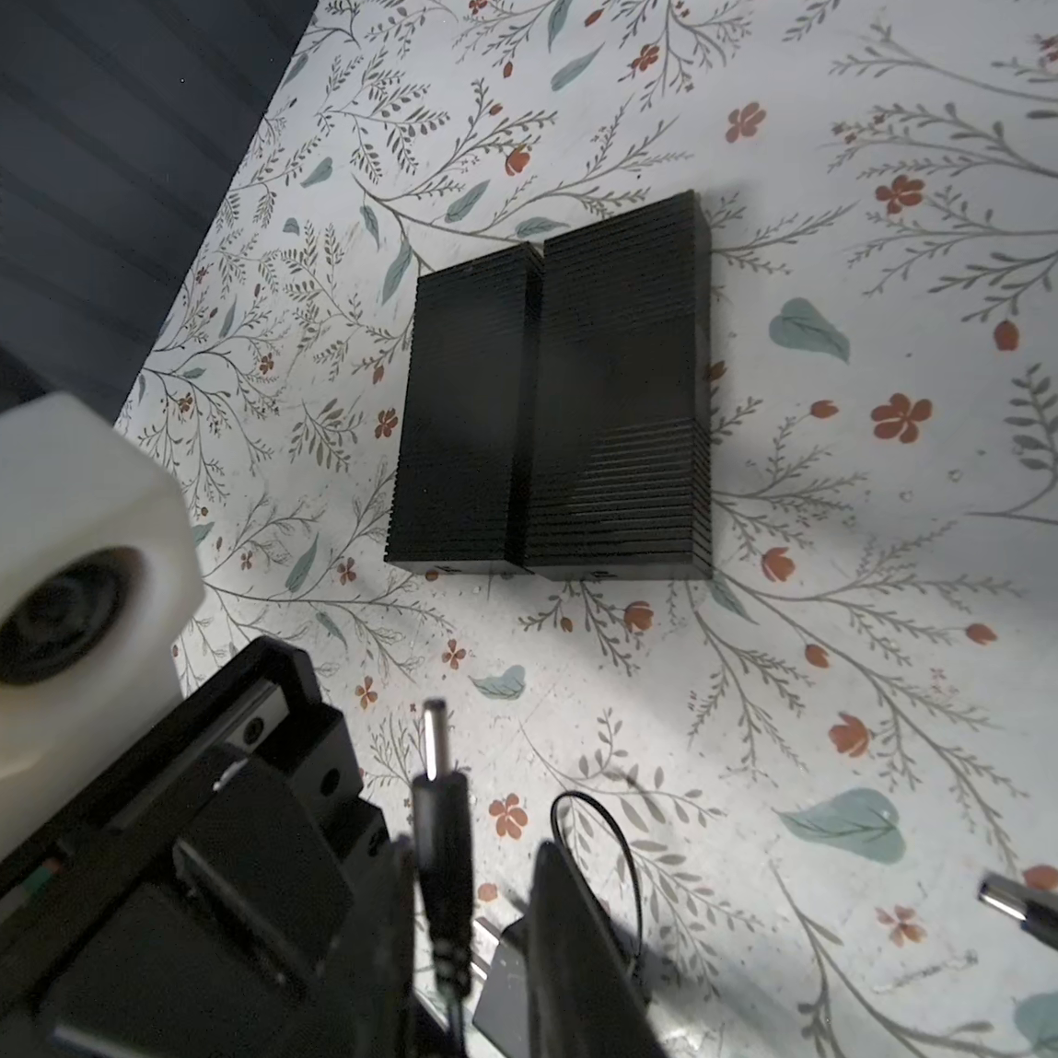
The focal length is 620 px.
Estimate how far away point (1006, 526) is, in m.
0.19
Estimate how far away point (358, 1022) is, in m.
0.06
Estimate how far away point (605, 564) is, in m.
0.23
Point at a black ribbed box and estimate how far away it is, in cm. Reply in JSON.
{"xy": [622, 425], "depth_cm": 23.7}
